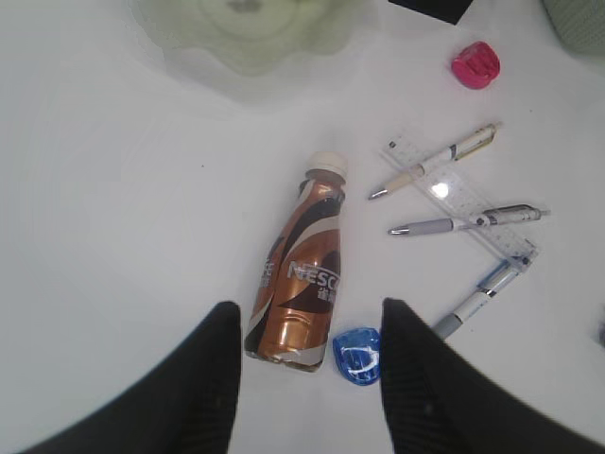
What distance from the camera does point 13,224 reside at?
0.36m

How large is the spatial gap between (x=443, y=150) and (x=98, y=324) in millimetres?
318

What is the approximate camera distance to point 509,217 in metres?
0.41

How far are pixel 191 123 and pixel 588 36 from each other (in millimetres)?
373

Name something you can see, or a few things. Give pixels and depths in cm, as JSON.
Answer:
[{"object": "brown Nescafe coffee bottle", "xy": [301, 278], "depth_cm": 32.4}]

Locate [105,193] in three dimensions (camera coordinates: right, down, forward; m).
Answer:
(-0.159, -0.015, 0.375)

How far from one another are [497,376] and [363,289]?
0.13 m

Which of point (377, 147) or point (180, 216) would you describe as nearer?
point (180, 216)

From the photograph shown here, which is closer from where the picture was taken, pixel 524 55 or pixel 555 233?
pixel 555 233

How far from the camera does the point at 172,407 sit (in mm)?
73

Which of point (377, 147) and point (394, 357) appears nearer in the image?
point (394, 357)

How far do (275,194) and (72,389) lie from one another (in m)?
0.21

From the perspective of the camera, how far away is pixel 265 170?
0.40 meters

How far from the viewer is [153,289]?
36.3 centimetres

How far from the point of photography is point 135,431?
0.217 ft

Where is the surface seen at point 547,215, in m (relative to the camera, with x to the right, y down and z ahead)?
(0.220, 0.003, 0.422)

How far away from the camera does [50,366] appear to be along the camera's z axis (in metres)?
0.34

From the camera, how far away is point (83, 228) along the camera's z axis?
367 mm
